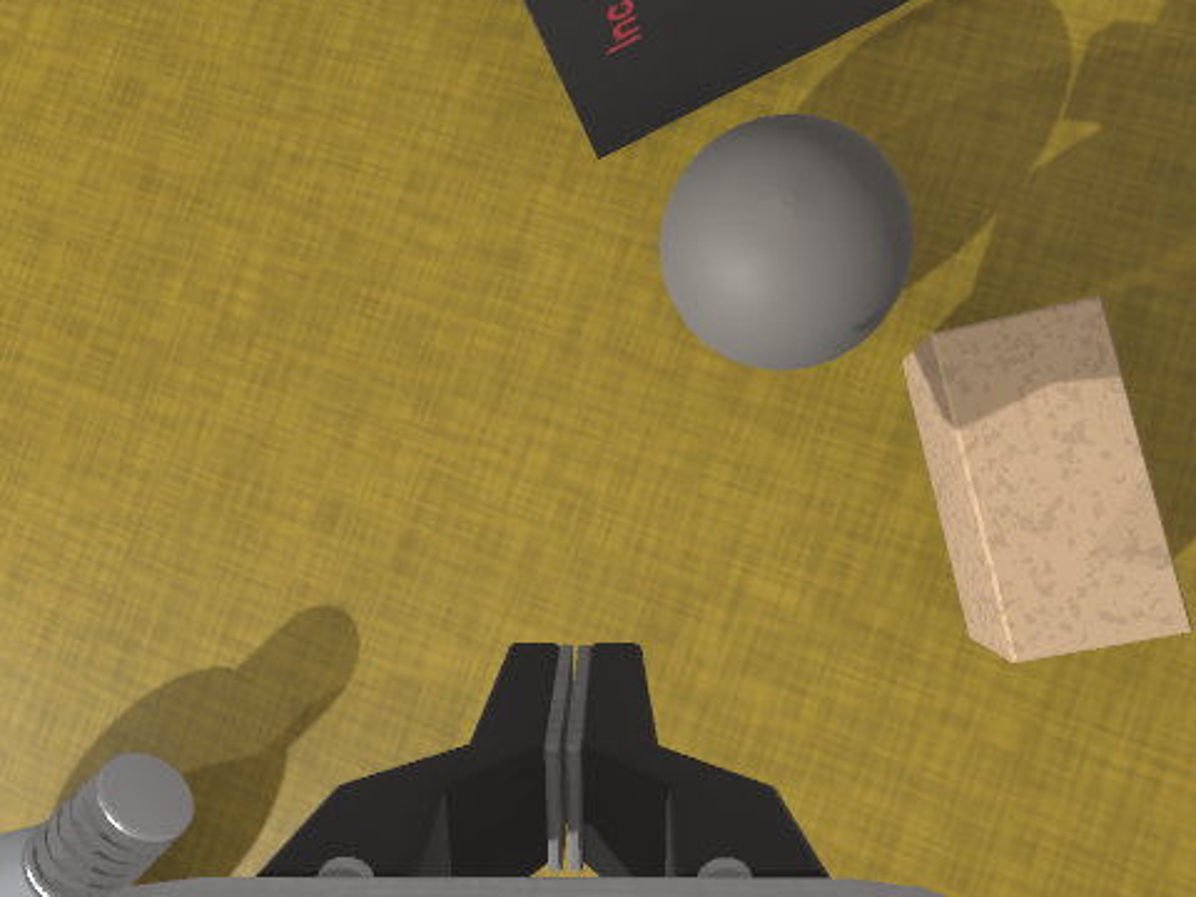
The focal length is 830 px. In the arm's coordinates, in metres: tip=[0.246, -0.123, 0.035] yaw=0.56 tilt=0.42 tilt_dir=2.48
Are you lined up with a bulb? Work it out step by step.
Bulb: pixel (93, 838)
Spot straight below the gripper: (648, 622)
Offset right in the image ≈ -0.124 m
Offset up in the image ≈ -0.046 m
Image right, in the arm's axes = (cos(yaw), sin(yaw)) = (cos(0.56), sin(0.56)) = (0.847, 0.531)
Image up, in the arm's axes = (-sin(yaw), cos(yaw)) = (-0.531, 0.847)
Move = offset right * image right + offset up * image up = -0.124 * (0.847, 0.531) + (-0.046) * (-0.531, 0.847) = (-0.081, -0.105) m
Target = tip + move = (0.246, -0.123) + (-0.081, -0.105) = (0.165, -0.228) m
Distance to move = sqrt((-0.081)^2 + (-0.105)^2) = 0.133 m
Lined up (within 0.02 m)? 0.133 >= 0.02, so no
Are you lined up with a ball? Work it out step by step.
Ball: pixel (786, 242)
Spot straight below the gripper: (648, 622)
Offset right in the image ≈ 0.034 m
Offset up in the image ≈ 0.081 m
Image right, in the arm's axes = (cos(yaw), sin(yaw)) = (cos(0.56), sin(0.56)) = (0.847, 0.531)
Image up, in the arm's axes = (-sin(yaw), cos(yaw)) = (-0.531, 0.847)
Move = offset right * image right + offset up * image up = 0.034 * (0.847, 0.531) + 0.081 * (-0.531, 0.847) = (-0.014, 0.087) m
Target = tip + move = (0.246, -0.123) + (-0.014, 0.087) = (0.232, -0.036) m
Distance to move = sqrt((-0.014)^2 + 0.087^2) = 0.088 m
Lined up (within 0.02 m)? 0.088 >= 0.02, so no
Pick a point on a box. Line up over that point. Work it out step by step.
Box: pixel (1045, 484)
Spot straight below the gripper: (648, 622)
Offset right in the image ≈ 0.086 m
Offset up in the image ≈ 0.034 m
Image right, in the arm's axes = (cos(yaw), sin(yaw)) = (cos(0.56), sin(0.56)) = (0.847, 0.531)
Image up, in the arm's axes = (-sin(yaw), cos(yaw)) = (-0.531, 0.847)
Move = offset right * image right + offset up * image up = 0.086 * (0.847, 0.531) + 0.034 * (-0.531, 0.847) = (0.055, 0.074) m
Target = tip + move = (0.246, -0.123) + (0.055, 0.074) = (0.301, -0.049) m
Distance to move = sqrt(0.055^2 + 0.074^2) = 0.092 m
Lined up before the move (within 0.02 m)? 0.092 >= 0.02, so no
